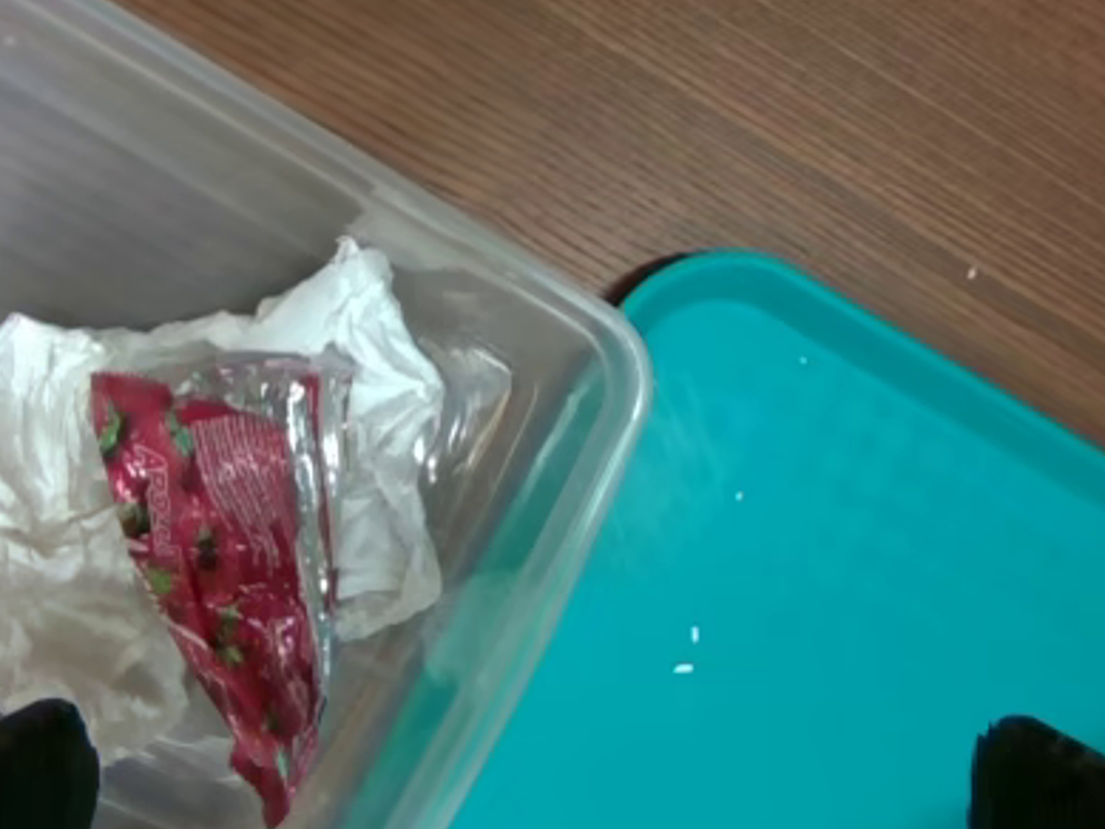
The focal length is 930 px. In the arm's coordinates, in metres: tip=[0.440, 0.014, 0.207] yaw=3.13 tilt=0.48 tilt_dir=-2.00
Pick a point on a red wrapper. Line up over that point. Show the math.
Red wrapper: at (222, 452)
Going straight down, the gripper lands at: (408, 526)
Offset right in the image ≈ -0.048 m
Offset up in the image ≈ 0.023 m
Image right, in the arm's axes = (cos(yaw), sin(yaw)) = (cos(3.13), sin(3.13)) = (-1.000, 0.012)
Image up, in the arm's axes = (-sin(yaw), cos(yaw)) = (-0.012, -1.000)
Move = offset right × image right + offset up × image up = -0.048 × (-1.000, 0.012) + 0.023 × (-0.012, -1.000) = (0.048, -0.024) m
Goal = tip + move = (0.440, 0.014) + (0.048, -0.024) = (0.488, -0.010) m
Distance to move = √(0.048² + (-0.024)²) = 0.054 m
Lined up to begin with (within 0.02 m)? 0.054 ≥ 0.02, so no
